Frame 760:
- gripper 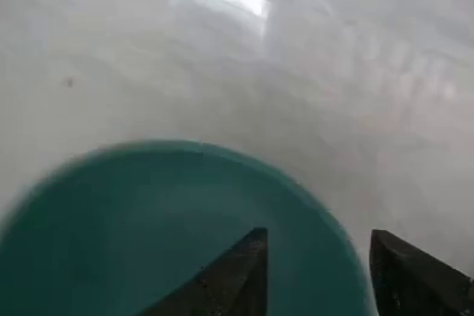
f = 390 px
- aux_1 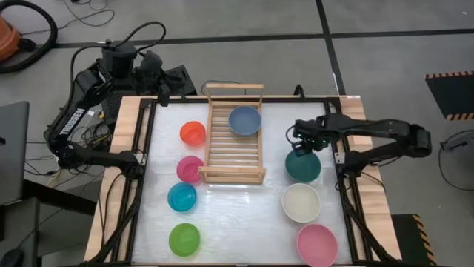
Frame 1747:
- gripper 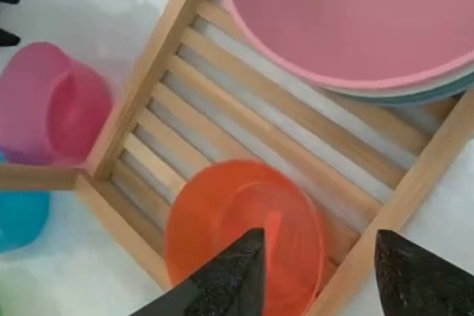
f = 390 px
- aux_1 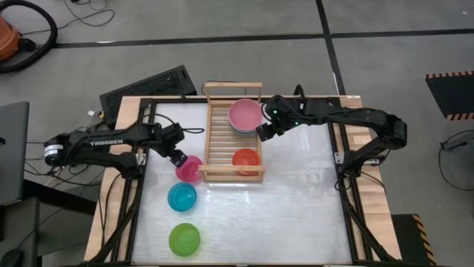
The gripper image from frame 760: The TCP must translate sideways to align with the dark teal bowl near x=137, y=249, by 78 mm left.
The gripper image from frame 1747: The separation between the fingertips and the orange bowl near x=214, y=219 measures 211 mm.
